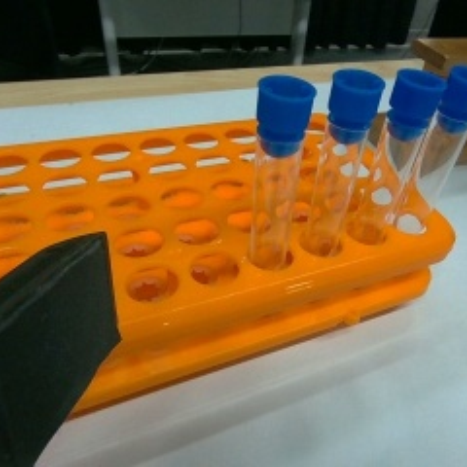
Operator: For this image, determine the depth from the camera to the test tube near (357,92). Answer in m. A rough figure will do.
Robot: 0.12 m
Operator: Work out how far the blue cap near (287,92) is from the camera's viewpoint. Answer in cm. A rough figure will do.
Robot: 12 cm
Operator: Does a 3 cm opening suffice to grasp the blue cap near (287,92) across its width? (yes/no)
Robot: Yes
